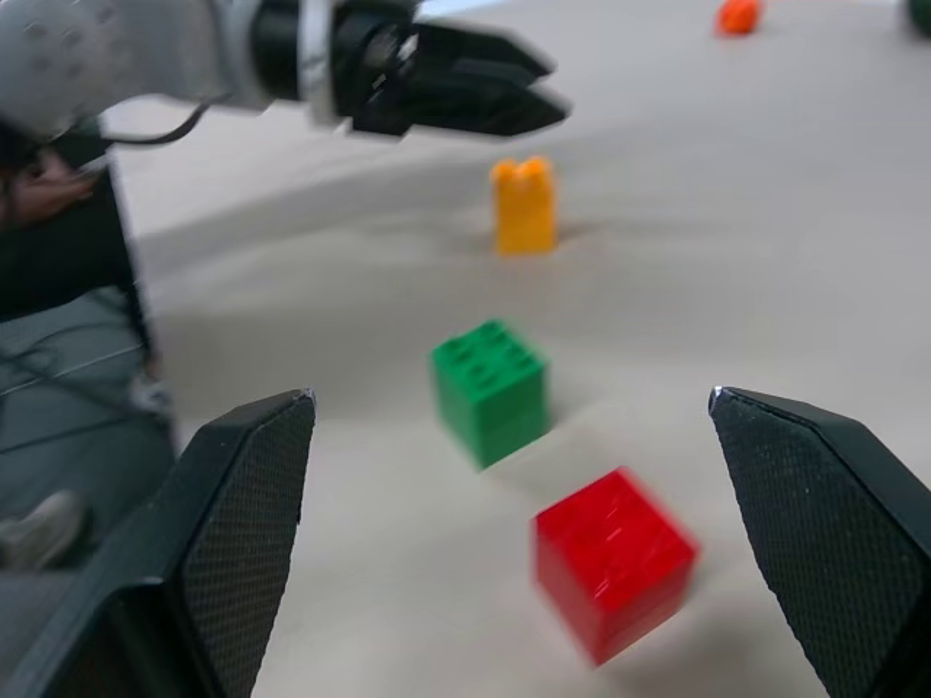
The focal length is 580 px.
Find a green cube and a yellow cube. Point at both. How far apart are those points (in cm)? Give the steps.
Green cube: at (493, 390), depth: about 18.1 cm
Yellow cube: at (524, 207), depth: about 28.7 cm
Gap in the image plane: about 8.6 cm
Depth gap = 28.7 - 18.1 = 10.6 cm
Straight-line distance = sqrt(gap in the image plane^2 + depth gap^2) = sqrt(8.6^2 + 10.6^2) = 13.6 cm
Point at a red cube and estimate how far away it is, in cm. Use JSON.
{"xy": [611, 562], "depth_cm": 13.3}
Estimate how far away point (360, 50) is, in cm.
23.3
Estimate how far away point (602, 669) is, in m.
0.152
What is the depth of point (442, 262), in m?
0.307
